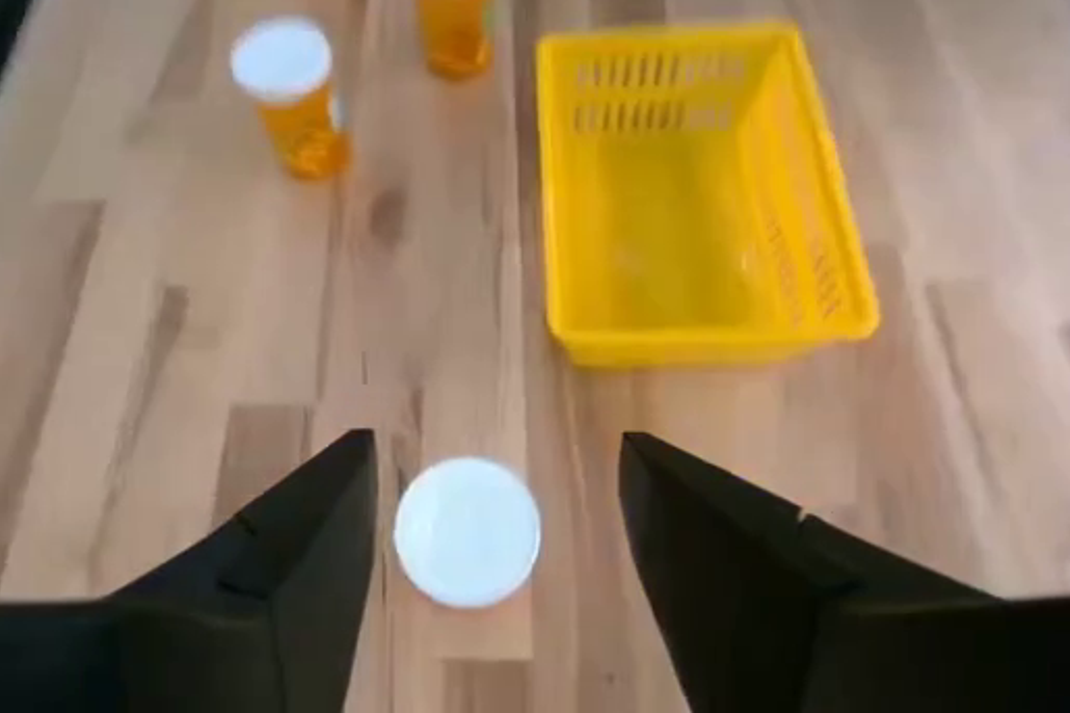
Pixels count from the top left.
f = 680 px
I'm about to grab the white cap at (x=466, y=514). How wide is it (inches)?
Close to 1.7 inches.
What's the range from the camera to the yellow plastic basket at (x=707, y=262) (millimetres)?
Around 306 millimetres.
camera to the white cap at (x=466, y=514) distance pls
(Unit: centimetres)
I'd say 20.4 centimetres.
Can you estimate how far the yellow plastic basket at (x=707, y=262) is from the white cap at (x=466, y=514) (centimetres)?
Around 17.6 centimetres, point to point.
